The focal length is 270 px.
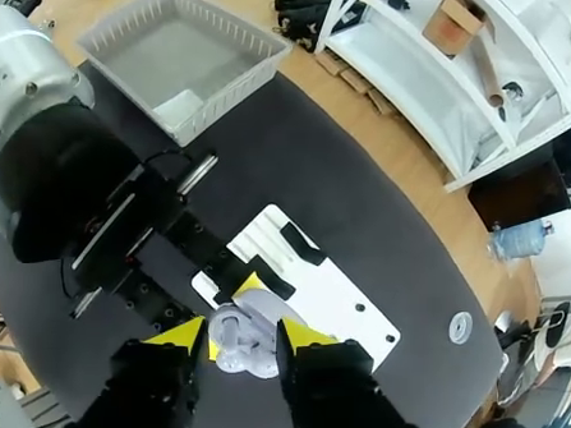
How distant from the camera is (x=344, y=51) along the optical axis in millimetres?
1329

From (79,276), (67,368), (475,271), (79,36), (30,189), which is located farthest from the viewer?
(475,271)

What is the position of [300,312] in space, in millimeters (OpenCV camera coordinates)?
(23, 134, 353)

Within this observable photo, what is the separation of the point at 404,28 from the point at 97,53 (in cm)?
119.9

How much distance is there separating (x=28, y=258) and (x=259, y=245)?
0.302m

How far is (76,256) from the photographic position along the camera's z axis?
0.112 meters

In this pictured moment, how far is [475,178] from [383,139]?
571mm

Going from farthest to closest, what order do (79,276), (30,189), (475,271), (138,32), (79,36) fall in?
(475,271) → (138,32) → (79,36) → (79,276) → (30,189)

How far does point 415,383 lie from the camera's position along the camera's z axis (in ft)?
1.213

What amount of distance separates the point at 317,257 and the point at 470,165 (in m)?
1.498

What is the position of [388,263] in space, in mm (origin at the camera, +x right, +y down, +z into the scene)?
(167, 77, 406)

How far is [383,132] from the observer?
1.409 meters

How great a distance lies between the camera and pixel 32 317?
26.1 centimetres

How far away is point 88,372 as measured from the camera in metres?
0.268

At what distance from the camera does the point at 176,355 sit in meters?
0.073

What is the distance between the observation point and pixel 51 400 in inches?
9.00

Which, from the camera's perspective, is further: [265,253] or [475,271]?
[475,271]

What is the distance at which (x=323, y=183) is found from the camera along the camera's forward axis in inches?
16.26

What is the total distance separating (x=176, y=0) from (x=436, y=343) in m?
0.842

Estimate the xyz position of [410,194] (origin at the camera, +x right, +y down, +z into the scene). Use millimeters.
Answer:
(677, -106, 1347)

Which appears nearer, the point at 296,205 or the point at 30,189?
the point at 30,189

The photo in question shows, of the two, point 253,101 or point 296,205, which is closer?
point 296,205

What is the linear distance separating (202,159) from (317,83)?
1458mm
